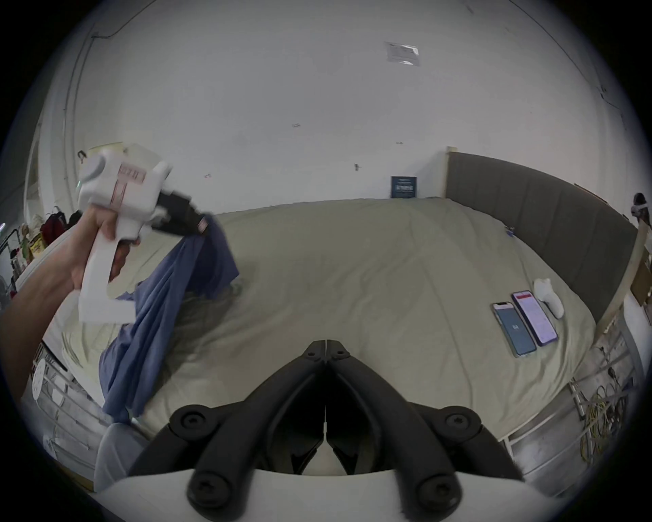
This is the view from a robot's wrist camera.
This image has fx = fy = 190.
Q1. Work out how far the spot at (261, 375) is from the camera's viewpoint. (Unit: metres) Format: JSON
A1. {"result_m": 0.26}

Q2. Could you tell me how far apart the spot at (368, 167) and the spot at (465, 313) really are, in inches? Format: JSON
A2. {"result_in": 40}

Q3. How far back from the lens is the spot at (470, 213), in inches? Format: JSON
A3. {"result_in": 28}

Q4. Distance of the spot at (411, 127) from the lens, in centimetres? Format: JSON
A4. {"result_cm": 92}

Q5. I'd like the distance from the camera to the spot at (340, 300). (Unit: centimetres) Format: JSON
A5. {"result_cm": 39}

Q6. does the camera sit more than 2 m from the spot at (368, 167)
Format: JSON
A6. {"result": false}

